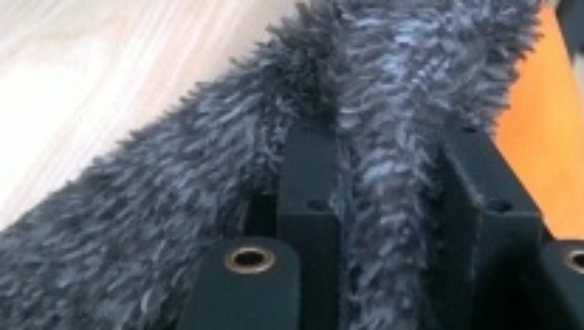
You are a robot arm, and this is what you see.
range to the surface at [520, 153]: 13 cm.
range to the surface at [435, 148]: 10 cm.
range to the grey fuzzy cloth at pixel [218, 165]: 11 cm.
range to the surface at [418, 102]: 10 cm.
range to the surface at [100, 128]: 24 cm.
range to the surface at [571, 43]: 17 cm.
